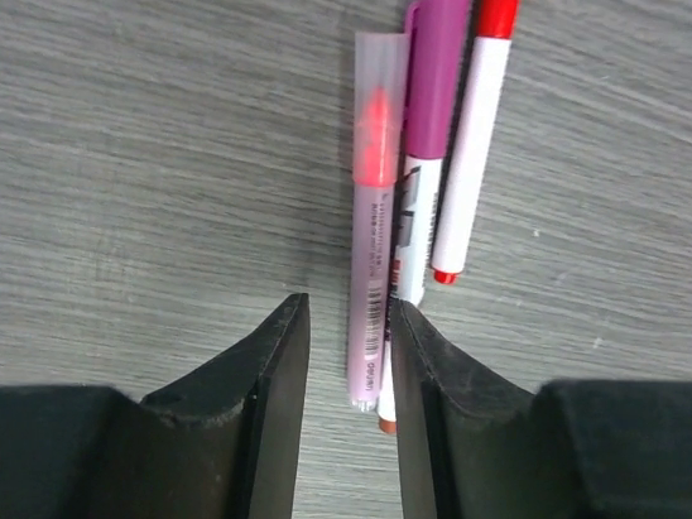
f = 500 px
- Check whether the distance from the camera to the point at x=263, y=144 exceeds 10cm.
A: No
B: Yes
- B
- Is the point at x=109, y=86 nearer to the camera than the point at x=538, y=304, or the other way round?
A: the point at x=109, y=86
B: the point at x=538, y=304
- A
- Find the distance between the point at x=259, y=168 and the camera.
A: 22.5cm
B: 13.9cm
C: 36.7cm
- B
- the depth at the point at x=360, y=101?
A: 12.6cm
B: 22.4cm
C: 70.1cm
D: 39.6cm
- A
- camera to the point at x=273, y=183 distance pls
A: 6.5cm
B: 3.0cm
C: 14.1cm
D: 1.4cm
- C
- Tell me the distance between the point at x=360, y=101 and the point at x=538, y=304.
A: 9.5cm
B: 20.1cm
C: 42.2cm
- A
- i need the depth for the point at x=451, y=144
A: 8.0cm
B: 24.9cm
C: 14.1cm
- C
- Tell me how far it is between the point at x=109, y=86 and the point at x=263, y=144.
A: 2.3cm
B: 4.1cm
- B
